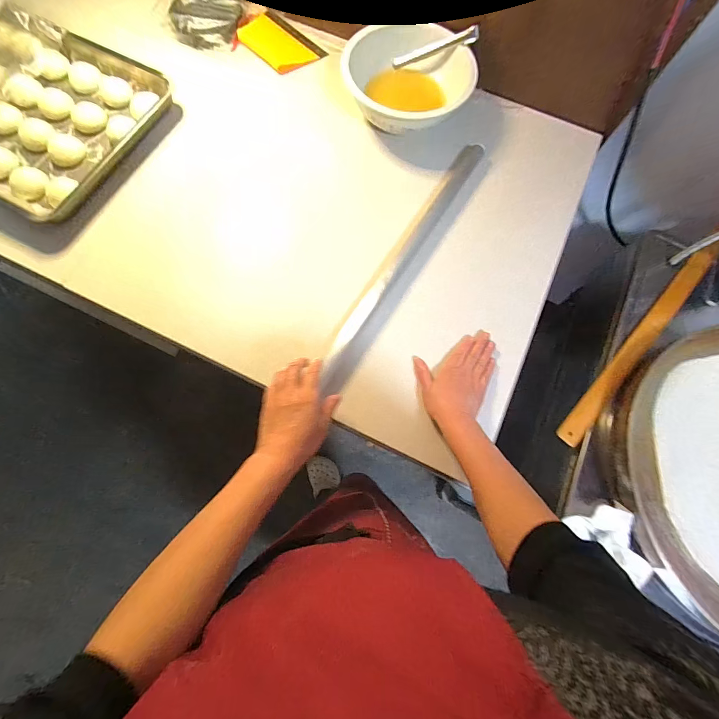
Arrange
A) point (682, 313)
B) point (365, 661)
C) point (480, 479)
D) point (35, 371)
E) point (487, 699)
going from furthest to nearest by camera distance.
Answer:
point (35, 371) → point (682, 313) → point (480, 479) → point (365, 661) → point (487, 699)

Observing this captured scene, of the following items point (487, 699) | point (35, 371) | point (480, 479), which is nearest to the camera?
point (487, 699)

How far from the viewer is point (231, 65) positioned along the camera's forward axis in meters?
0.78

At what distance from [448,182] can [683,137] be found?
526 mm

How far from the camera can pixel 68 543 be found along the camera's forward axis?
1.45 meters

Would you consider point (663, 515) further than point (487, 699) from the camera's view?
Yes

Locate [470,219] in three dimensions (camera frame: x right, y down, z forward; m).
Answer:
(0.224, -0.281, 0.680)

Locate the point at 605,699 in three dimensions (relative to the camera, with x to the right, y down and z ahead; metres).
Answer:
(0.115, 0.159, 0.158)

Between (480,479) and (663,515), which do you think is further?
(663,515)

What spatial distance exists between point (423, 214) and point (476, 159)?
16.9 centimetres

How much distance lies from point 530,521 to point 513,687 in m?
0.26

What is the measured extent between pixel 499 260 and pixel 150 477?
171.8cm

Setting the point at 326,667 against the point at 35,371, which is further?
the point at 35,371

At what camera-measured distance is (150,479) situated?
1.57 meters

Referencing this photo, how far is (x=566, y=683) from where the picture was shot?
0.554 ft

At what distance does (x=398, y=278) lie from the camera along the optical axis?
62.0 cm

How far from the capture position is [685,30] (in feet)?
1.81

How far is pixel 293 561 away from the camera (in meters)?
0.33

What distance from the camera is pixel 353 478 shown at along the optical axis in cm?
88.0

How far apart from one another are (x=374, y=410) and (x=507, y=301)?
32.4cm

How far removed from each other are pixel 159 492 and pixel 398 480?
3.616ft

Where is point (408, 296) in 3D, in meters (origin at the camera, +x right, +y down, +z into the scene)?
(0.091, -0.117, 0.623)

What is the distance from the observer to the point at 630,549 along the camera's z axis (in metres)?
0.59
